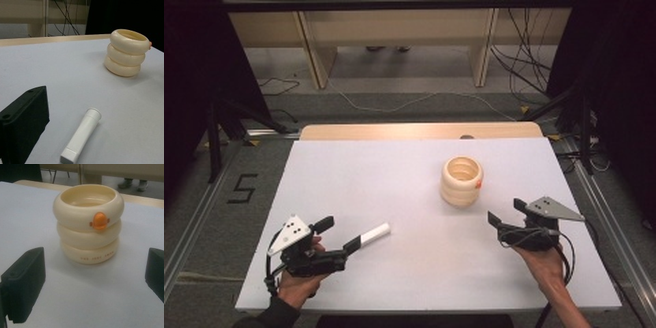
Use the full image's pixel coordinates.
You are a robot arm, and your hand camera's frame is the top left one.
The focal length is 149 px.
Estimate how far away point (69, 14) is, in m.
1.84
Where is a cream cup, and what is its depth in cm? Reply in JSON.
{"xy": [126, 52], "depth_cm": 35.6}
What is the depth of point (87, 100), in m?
0.30
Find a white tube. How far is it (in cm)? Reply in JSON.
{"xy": [82, 135], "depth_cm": 20.6}
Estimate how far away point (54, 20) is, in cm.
177.4
